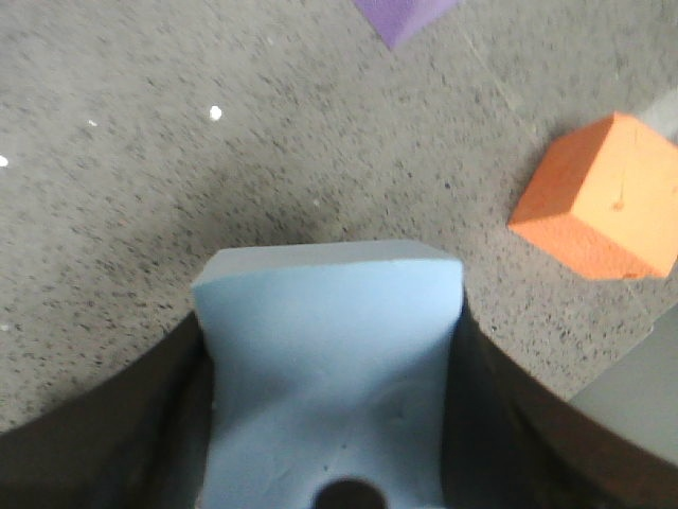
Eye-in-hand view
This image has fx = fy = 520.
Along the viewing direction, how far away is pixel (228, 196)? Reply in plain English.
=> 276 mm from the camera.
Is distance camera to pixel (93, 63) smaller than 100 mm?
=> No.
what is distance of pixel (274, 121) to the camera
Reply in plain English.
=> The camera is 285 mm from pixel (274, 121).
